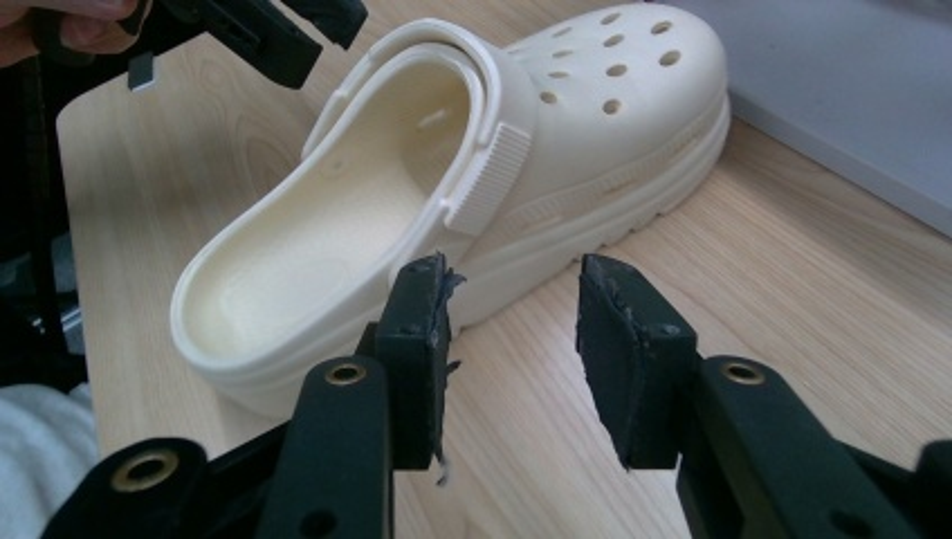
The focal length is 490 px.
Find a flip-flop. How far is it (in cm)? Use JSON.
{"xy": [495, 156], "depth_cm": 15.0}
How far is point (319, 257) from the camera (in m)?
0.212
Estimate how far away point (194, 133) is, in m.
0.339
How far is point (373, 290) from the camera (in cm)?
16.9
